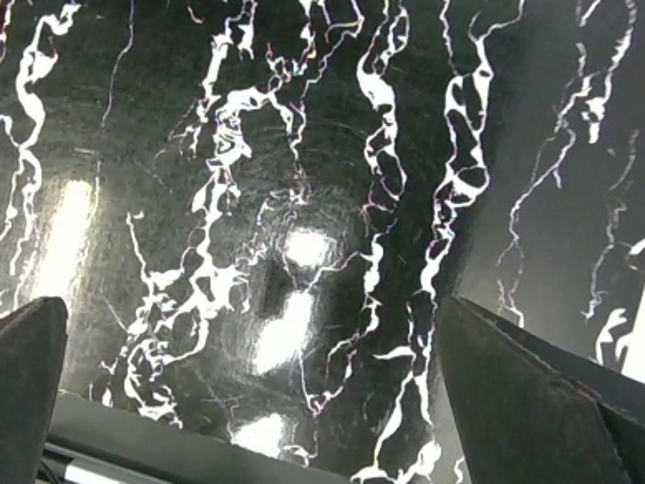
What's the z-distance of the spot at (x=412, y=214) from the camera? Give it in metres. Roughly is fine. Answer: Approx. 0.40 m.
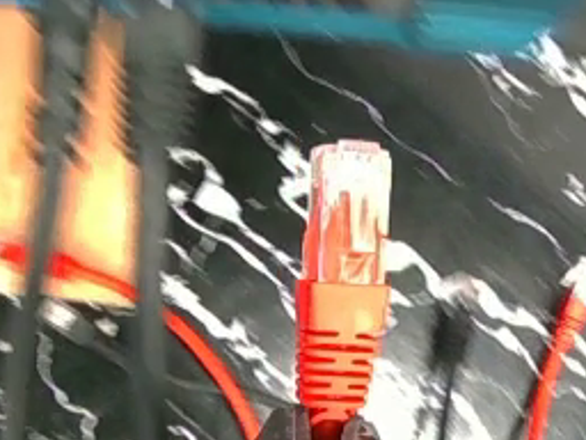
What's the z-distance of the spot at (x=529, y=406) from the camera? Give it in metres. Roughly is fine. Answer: Approx. 0.42 m.
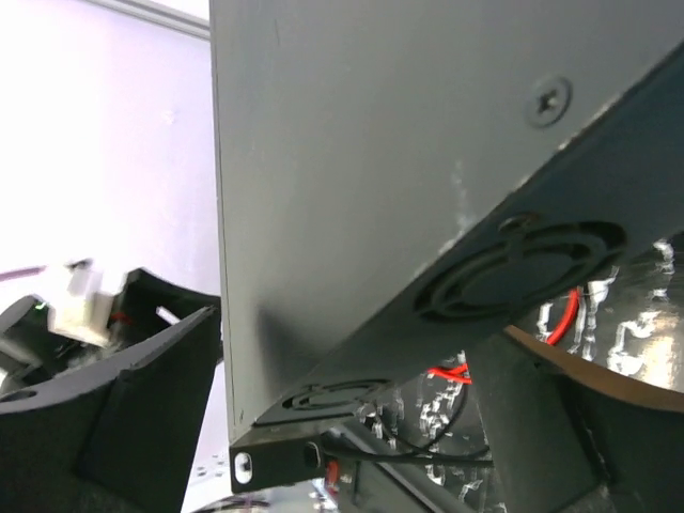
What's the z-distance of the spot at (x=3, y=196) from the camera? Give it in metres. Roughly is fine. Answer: Approx. 0.73 m.
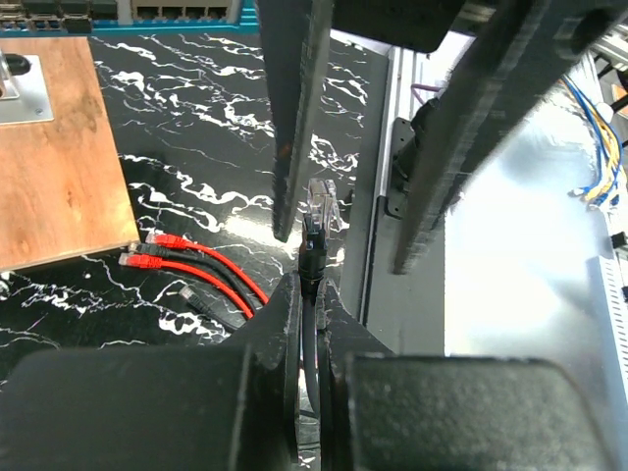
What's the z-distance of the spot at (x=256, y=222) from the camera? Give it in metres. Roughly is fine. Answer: Approx. 0.51 m.
